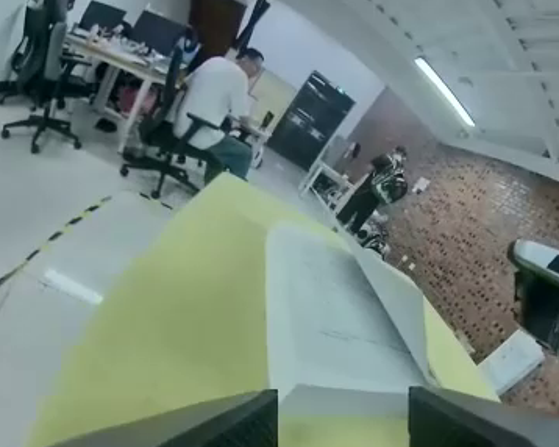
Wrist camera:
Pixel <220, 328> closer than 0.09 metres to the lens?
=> no
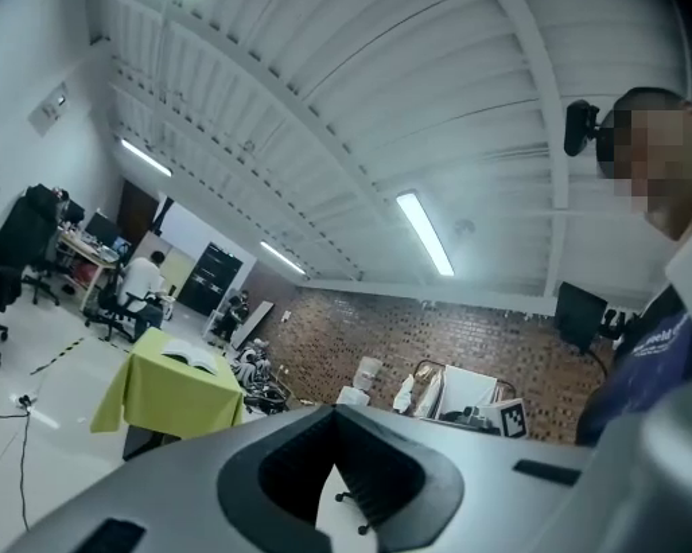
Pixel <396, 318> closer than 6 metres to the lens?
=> yes
